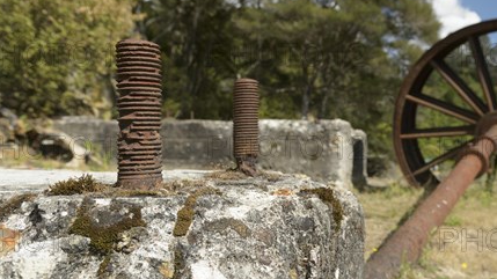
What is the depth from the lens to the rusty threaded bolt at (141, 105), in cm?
50.5
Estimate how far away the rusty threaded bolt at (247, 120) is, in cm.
68.5
